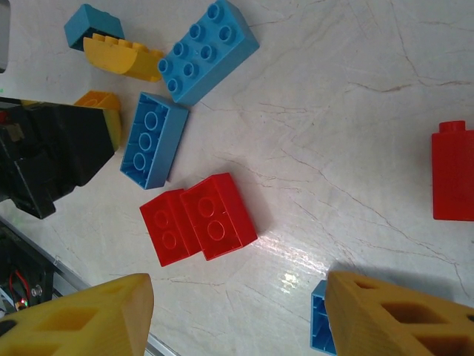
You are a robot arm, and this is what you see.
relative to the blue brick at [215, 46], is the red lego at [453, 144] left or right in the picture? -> right
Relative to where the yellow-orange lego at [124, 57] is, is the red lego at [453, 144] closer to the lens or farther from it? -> closer
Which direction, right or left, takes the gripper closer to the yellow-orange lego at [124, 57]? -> left
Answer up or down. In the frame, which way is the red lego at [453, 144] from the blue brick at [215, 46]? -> down
